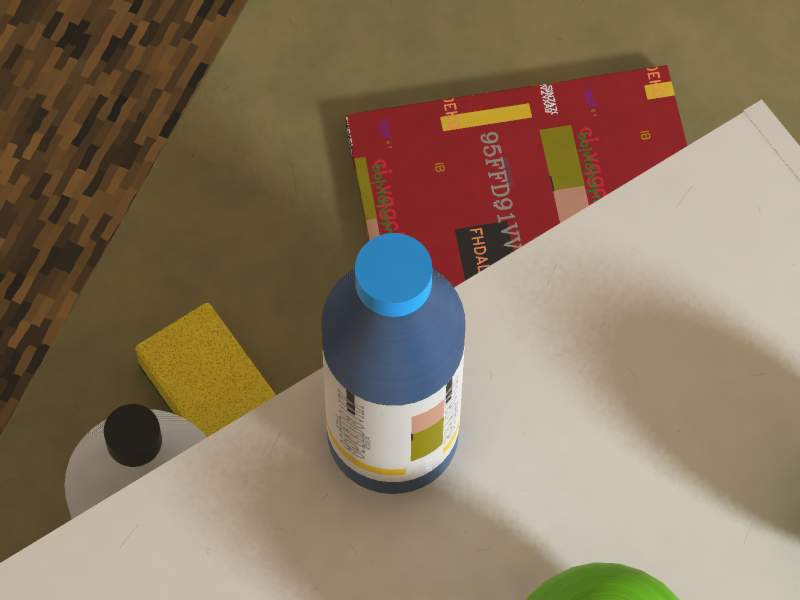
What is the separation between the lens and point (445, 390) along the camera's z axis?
1142mm

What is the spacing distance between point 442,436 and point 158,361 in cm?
64.3

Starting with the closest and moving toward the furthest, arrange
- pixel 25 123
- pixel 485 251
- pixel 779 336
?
1. pixel 779 336
2. pixel 485 251
3. pixel 25 123

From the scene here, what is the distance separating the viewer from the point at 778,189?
1.289 m

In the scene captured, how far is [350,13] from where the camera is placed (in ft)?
6.398

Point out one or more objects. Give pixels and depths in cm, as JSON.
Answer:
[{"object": "bottle", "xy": [393, 367], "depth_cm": 111.0}]

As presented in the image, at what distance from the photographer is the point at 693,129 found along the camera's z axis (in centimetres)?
191.4

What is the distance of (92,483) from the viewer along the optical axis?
5.003 feet

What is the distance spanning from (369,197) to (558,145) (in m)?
0.134

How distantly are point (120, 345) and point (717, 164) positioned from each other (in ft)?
2.133

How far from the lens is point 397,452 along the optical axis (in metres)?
1.181

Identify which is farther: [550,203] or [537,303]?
[550,203]

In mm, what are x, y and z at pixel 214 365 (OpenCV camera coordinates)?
(-120, 42, 1806)

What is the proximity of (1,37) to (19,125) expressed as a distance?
0.327 feet

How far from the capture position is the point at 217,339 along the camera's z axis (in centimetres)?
181.3

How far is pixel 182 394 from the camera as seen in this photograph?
179.7cm

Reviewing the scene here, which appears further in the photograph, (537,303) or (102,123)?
(102,123)

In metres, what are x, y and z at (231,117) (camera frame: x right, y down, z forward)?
(-0.116, -0.125, 1.916)
